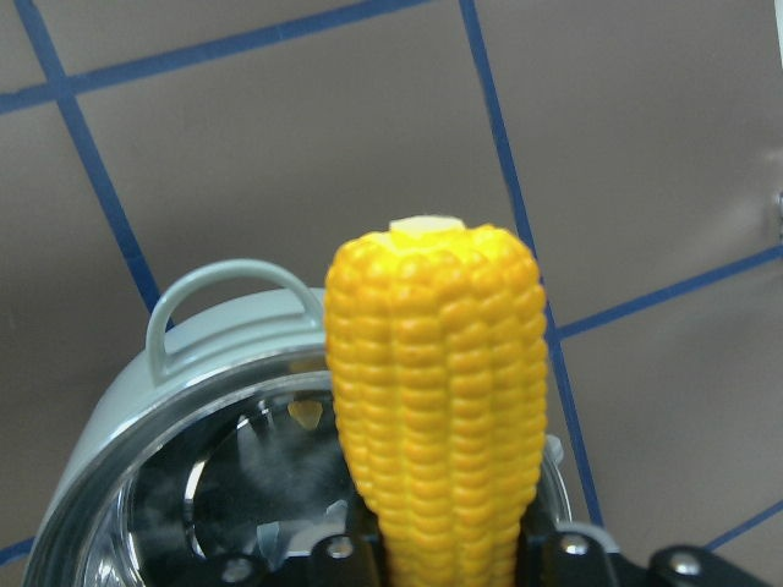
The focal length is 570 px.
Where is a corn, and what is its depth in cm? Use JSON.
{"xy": [436, 349], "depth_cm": 10.5}
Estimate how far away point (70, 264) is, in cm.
31.7
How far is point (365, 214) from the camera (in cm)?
35.7
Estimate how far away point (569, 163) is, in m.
0.389
